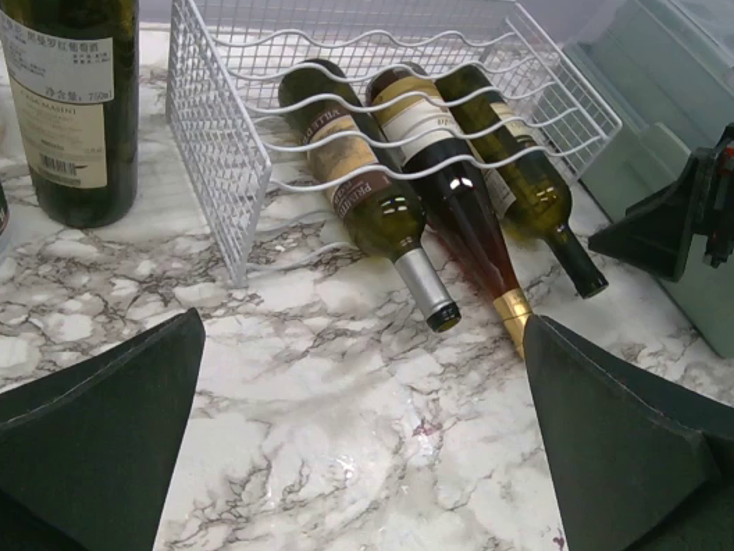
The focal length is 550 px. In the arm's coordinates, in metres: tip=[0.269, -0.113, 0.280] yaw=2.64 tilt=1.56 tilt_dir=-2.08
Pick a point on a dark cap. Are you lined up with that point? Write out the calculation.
Dark cap: pixel (583, 272)
Where the gripper would land if it went straight down: (235, 540)
Error right in the image ~ 0.286 m
Error up in the image ~ 0.248 m
Image right, in the arm's axes = (cos(yaw), sin(yaw)) = (cos(2.64), sin(2.64)) = (-0.877, 0.481)
Image up, in the arm's axes = (-sin(yaw), cos(yaw)) = (-0.481, -0.877)
Move = error right * image right + error up * image up = 0.286 * (-0.877, 0.481) + 0.248 * (-0.481, -0.877) = (-0.370, -0.080) m
Goal = tip + move = (0.269, -0.113) + (-0.370, -0.080) = (-0.101, -0.193) m
Distance to move = sqrt((-0.370)**2 + (-0.080)**2) = 0.379 m
Lined up (within 0.02 m)? 0.379 >= 0.02, so no
